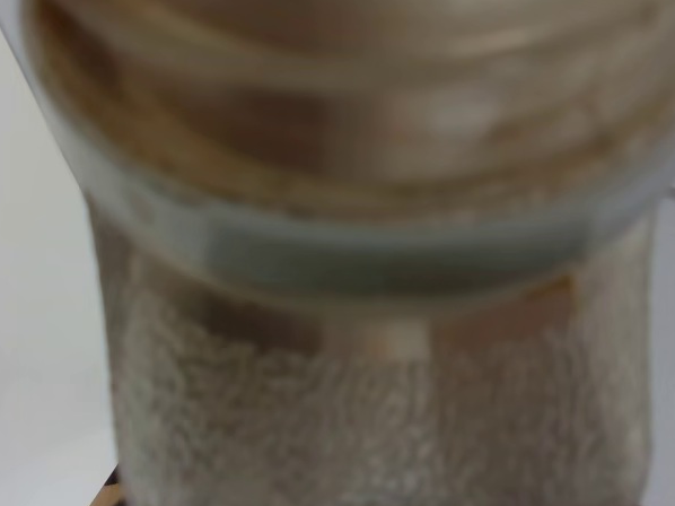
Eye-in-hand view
distance from camera to point (58,249)? A rough figure will do.
Roughly 0.32 m
Which one's further back, point (8,125) or point (24,361)?
Point (24,361)
what depth is point (5,233) at
A rough figure will do.
Roughly 0.28 m
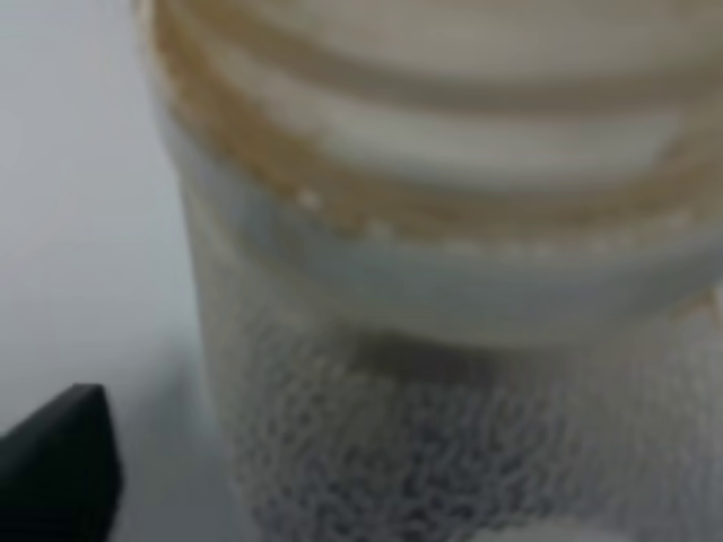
distance from camera to point (109,178)? A rough figure will do.
Roughly 0.22 m
Which one's further back, point (166,344) or point (228,509)?
Point (166,344)
what depth is point (120,414) at
A rough figure will do.
Roughly 0.17 m
